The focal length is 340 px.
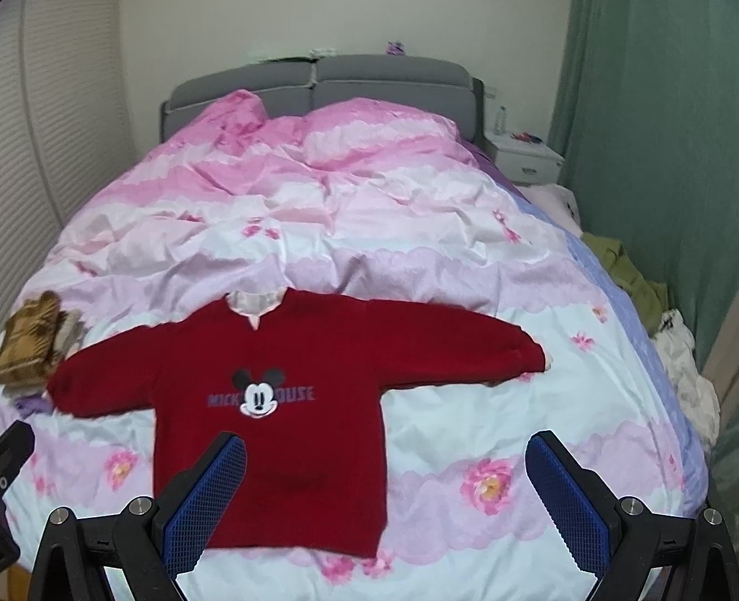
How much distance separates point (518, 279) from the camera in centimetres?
62.5

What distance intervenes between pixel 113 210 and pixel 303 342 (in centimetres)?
73.9

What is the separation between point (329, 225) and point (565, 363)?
525mm

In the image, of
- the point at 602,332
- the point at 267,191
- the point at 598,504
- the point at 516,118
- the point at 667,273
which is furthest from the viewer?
the point at 516,118

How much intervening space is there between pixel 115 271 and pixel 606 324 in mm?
1088

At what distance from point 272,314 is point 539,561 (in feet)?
1.794

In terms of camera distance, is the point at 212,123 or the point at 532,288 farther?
the point at 212,123

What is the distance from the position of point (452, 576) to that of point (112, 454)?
0.543m

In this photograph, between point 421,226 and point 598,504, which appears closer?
point 598,504

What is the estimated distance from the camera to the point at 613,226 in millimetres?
1425

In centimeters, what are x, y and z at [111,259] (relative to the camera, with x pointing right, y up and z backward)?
(-63.7, 11.9, -66.2)

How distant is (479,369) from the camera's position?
491mm

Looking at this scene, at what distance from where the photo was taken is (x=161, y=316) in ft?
1.820

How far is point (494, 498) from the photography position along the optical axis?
1.204ft

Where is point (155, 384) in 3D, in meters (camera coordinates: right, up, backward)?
(-0.351, -0.127, -0.465)

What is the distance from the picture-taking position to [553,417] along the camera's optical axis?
0.434 metres

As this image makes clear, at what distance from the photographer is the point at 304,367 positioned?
0.501 m

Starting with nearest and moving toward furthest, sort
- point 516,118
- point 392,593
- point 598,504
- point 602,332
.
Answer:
point 598,504
point 392,593
point 602,332
point 516,118

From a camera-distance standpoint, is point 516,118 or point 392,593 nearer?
point 392,593

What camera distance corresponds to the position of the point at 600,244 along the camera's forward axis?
107.4 cm

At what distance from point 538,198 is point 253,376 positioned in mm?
1452

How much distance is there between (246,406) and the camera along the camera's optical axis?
459 millimetres

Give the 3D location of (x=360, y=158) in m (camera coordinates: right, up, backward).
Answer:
(-0.028, 0.406, -0.915)
